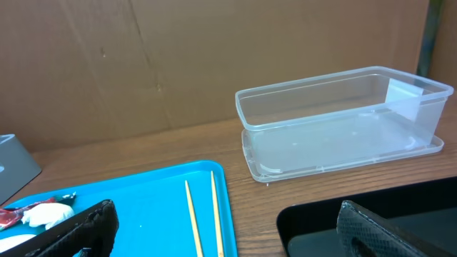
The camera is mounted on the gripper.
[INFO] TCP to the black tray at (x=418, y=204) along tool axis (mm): 142
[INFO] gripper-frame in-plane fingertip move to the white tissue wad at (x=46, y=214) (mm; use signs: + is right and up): [-276, -195]
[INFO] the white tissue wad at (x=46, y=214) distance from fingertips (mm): 387
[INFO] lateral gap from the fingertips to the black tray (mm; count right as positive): +228
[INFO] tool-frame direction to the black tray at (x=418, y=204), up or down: down
